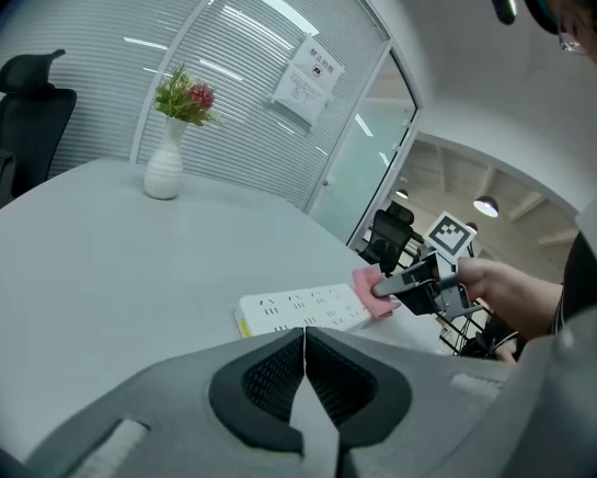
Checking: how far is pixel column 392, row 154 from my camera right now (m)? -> Looks like 1.696 m.
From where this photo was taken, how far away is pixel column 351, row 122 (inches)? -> 42.9 in.
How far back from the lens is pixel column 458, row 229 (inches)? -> Around 7.7 in.
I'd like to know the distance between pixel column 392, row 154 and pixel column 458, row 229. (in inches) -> Estimated: 79.1 in.
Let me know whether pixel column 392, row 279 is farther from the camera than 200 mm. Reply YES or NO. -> YES.
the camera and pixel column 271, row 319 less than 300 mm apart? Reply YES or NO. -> YES.
